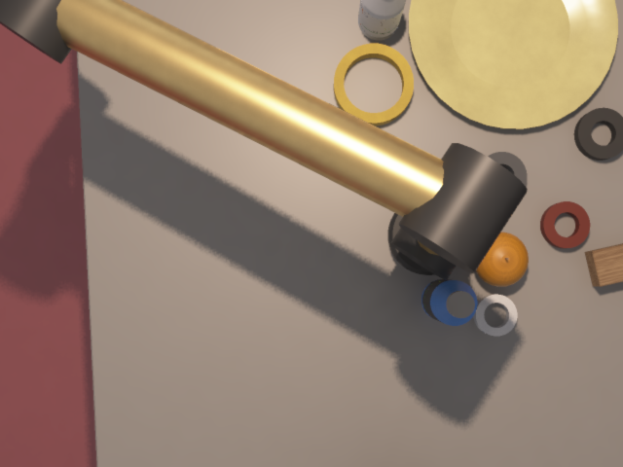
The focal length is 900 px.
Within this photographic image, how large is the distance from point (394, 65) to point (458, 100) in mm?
94

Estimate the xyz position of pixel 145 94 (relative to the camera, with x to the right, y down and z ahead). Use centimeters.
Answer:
(-21.2, -17.7, 116.5)

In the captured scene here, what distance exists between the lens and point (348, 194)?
1.157m

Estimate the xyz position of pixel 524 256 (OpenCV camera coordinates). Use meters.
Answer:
(0.260, 0.028, 1.096)

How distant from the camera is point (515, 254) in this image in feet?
3.575

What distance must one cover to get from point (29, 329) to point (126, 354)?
829 millimetres

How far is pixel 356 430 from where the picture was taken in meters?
1.144

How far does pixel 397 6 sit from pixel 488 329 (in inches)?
16.22

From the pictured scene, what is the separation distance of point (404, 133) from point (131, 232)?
37.0cm

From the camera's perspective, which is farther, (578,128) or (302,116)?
(578,128)

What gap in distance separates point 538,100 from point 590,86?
0.219 ft

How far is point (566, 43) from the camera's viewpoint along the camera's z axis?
3.796 feet

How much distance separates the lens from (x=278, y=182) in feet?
3.801

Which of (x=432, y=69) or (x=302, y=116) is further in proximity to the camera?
(x=432, y=69)

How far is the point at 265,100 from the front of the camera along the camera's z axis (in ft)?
2.537

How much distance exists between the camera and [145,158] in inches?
45.74

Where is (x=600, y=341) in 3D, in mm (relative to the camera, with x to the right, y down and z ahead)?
(370, 139, 1145)

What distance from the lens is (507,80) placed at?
115.6 centimetres

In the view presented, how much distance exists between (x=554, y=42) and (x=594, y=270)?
300mm

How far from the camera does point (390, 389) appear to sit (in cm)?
114.6
